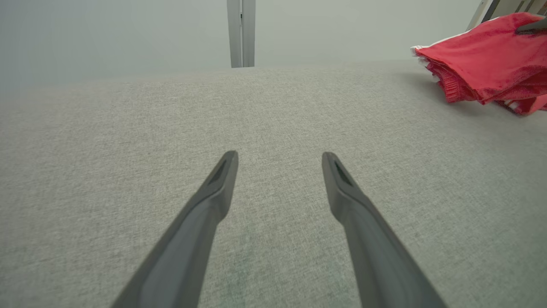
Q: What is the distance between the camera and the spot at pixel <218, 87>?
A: I'd estimate 0.287 m.
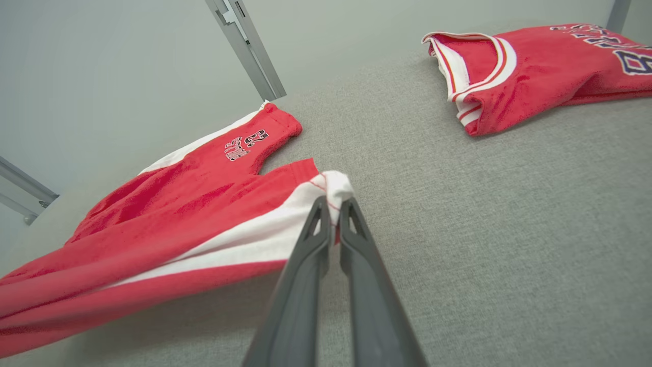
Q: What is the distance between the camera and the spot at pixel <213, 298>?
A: I'd estimate 0.212 m.
